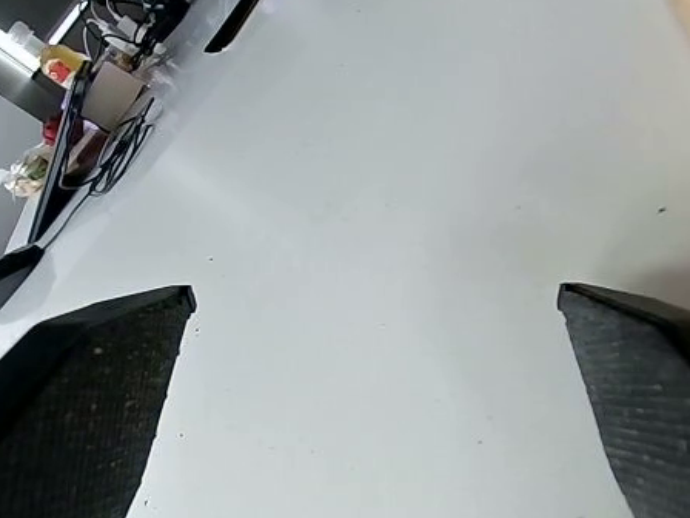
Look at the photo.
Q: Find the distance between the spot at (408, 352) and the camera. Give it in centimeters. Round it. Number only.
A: 13
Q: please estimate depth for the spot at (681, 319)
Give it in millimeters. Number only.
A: 64
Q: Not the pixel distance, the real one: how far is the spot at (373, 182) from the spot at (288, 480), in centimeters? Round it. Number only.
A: 11
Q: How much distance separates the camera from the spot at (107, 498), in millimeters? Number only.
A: 71
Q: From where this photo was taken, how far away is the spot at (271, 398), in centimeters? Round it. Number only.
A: 16
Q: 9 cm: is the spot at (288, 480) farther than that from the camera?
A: Yep.
